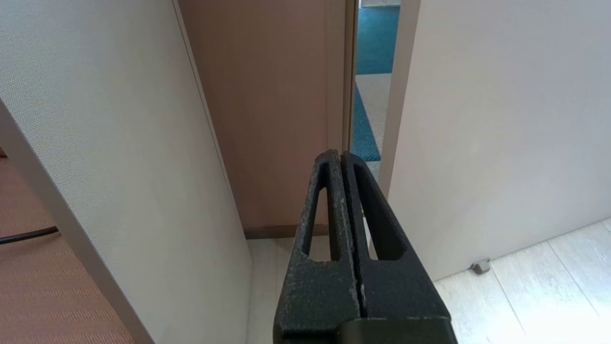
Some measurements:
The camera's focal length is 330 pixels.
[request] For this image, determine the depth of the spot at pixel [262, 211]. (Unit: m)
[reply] 0.995
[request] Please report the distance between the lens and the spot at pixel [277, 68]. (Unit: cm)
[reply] 72.3
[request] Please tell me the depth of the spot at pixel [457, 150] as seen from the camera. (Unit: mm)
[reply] 537
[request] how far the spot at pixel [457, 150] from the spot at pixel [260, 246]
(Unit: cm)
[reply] 64.7
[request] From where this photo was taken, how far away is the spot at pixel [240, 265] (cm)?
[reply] 81.5
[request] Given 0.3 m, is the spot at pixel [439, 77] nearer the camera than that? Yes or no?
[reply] No
